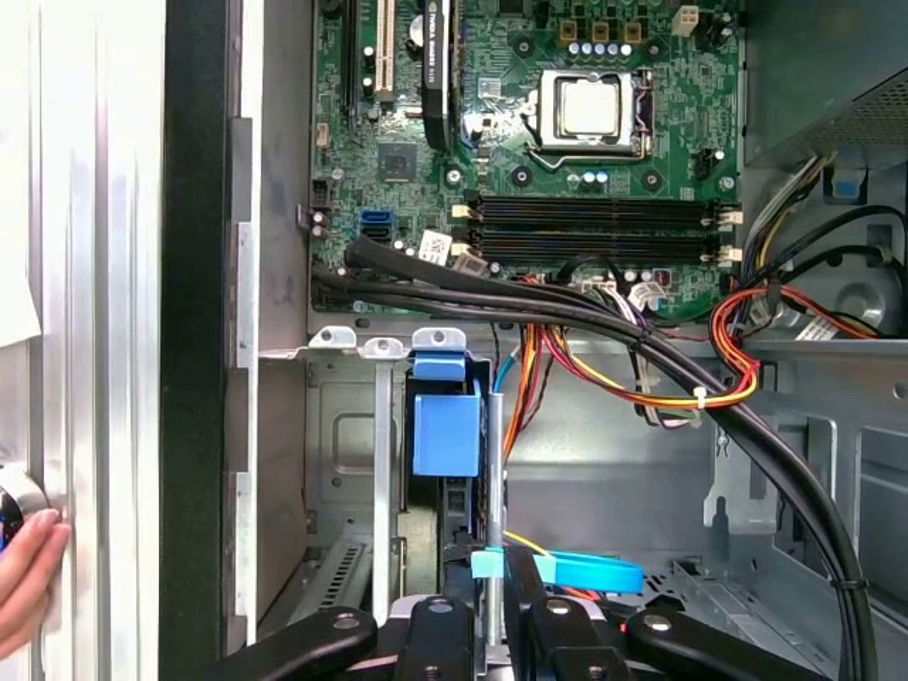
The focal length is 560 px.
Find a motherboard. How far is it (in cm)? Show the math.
Location: (500, 138)
Opposite edges: (314, 159), (737, 159)
Apparent size = 737 - 314 = 423 px
Real size ~ 24.5 cm
Depth = focal length * real size / apparent size = 560 * 24.5 / 423 = 32.4 cm
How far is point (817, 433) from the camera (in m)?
0.32
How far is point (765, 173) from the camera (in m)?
0.33
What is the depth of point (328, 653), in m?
0.09
